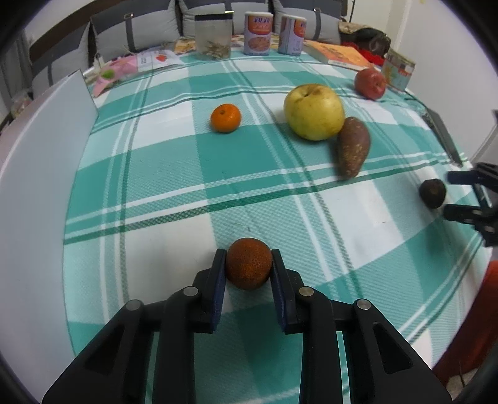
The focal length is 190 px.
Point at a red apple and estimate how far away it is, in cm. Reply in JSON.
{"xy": [370, 83], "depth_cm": 24.3}
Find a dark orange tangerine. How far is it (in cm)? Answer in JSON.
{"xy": [248, 267], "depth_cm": 10.0}
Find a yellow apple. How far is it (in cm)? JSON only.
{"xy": [313, 112], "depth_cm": 15.6}
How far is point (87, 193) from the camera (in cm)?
15.3
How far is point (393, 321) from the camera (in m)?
0.10
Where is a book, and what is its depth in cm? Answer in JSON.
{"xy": [338, 53], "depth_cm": 37.9}
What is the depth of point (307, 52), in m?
0.40
